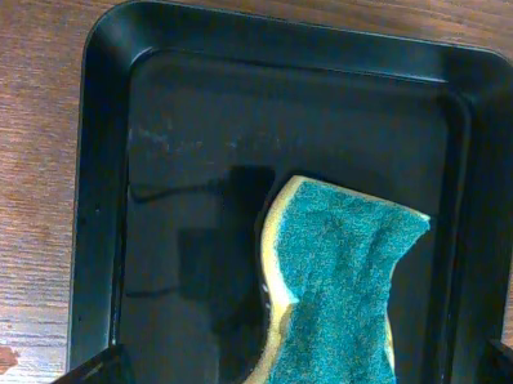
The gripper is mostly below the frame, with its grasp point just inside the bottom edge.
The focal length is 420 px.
Q: what correction lines the end effector up with the smaller black tray near <236, 99>? horizontal and vertical
A: 0.035 m to the left, 0.033 m up
Q: Which way is the sponge near <339, 235>, left or right of the gripper jaws?
A: right
Q: Along the approach vector, what's the offset from the TCP to the sponge near <339, 235>?
A: 0.092 m
Q: if the hand moves 0.3 m straight ahead, does it still fall short of the smaller black tray near <236, 99>
(Y/N)
A: N
